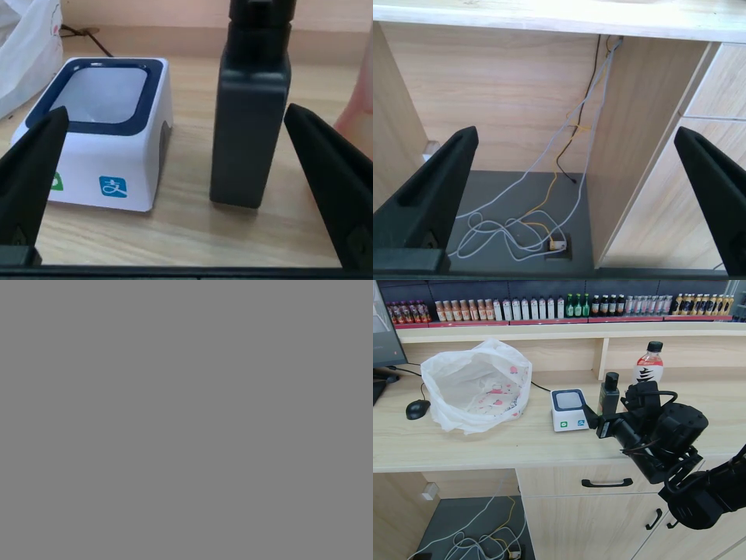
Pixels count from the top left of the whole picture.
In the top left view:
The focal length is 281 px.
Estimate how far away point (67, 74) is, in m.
0.233
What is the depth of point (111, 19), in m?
0.553
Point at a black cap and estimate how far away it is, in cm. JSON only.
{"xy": [262, 4], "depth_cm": 11.5}
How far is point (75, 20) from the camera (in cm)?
57.3
